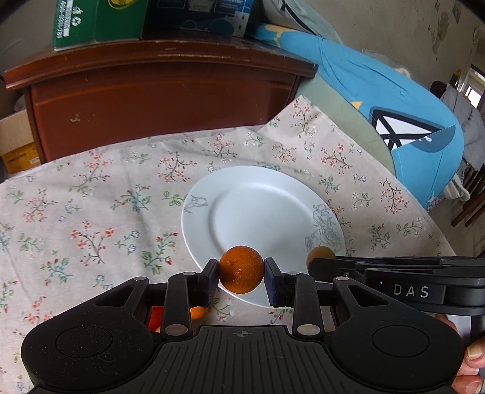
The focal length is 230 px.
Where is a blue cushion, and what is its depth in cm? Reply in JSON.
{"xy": [394, 106], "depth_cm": 25.5}
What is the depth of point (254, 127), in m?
0.407
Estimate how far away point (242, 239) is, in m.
0.252
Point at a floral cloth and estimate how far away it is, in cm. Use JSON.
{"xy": [91, 212], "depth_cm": 22.4}
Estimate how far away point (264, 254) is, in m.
0.245
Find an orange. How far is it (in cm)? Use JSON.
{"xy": [242, 270], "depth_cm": 13.5}
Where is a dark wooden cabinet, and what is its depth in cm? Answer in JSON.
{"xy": [158, 100], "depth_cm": 27.9}
